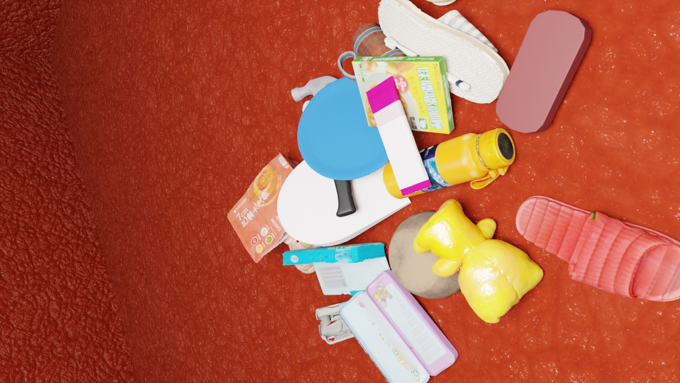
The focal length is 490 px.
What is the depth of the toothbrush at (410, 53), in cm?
82.1
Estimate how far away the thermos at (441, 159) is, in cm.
83.7
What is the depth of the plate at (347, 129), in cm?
96.3
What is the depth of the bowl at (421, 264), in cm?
89.0
